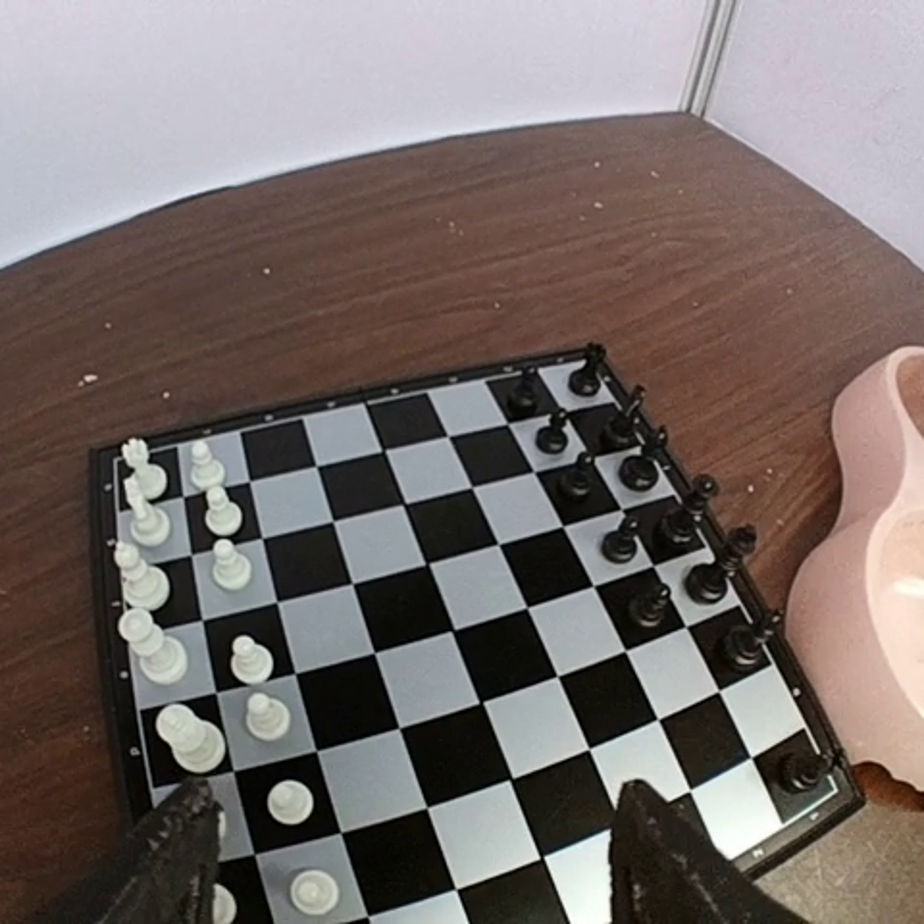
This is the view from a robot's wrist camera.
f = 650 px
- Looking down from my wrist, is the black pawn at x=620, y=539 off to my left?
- no
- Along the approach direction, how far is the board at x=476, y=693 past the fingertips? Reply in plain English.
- The fingertips would draw level with the board at x=476, y=693 after a forward move of 11.8 cm.
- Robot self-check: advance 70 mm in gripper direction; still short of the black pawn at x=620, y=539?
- yes
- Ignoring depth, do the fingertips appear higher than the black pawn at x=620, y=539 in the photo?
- No.
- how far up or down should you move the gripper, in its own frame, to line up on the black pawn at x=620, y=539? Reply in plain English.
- The gripper's vertical error to the black pawn at x=620, y=539, expressed in its own frame, is 4.9 cm down.
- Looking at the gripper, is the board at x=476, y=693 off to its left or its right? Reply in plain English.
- From the hand's current position, the board at x=476, y=693 is to the right.
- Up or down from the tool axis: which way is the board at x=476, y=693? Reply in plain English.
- To aim directly at the board at x=476, y=693, the end effector must shift, in its own frame, down.
